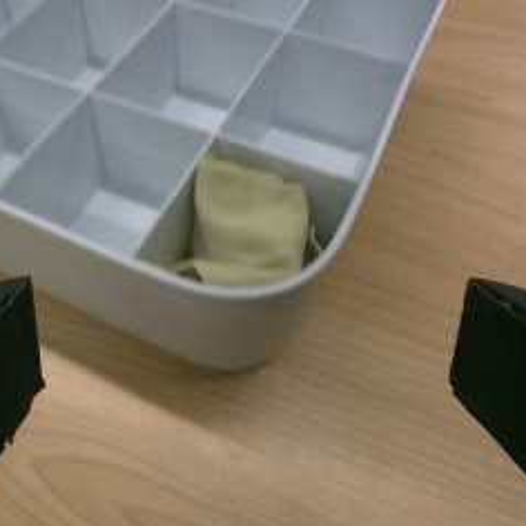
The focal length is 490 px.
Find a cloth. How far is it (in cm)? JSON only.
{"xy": [248, 228], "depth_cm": 18.0}
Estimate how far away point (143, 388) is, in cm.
19.7
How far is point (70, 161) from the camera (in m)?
0.216
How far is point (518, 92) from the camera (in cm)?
28.6
